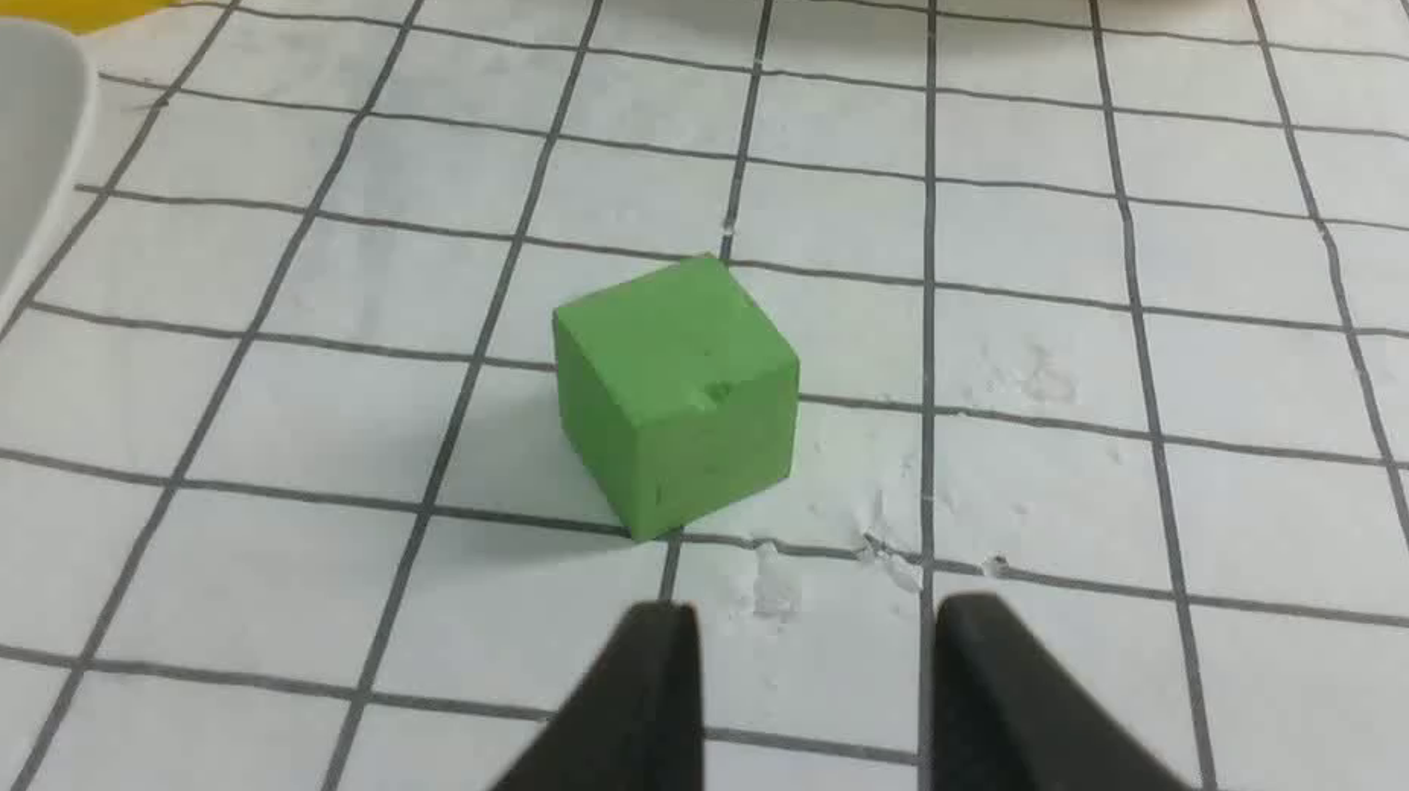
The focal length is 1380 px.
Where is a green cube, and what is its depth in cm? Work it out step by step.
Pixel: (671, 352)
Edge pixels: (630, 281), (729, 502)
Size in pixels = √((729 − 630)² + (502 − 281)²) = 242 px
True size ≈ 4.7 cm
Depth = focal length × true size / size in pixels = 1380 × 4.7 / 242 = 26.8 cm
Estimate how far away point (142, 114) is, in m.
0.352
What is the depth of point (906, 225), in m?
0.340
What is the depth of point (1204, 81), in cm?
39.3
